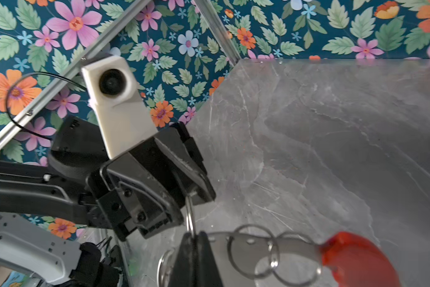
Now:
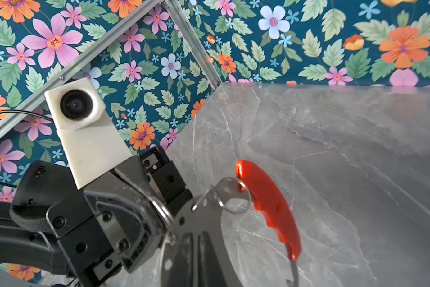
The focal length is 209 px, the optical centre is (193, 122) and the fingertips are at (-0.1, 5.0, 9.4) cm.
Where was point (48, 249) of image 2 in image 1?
[66, 201]
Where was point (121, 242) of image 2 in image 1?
[139, 214]
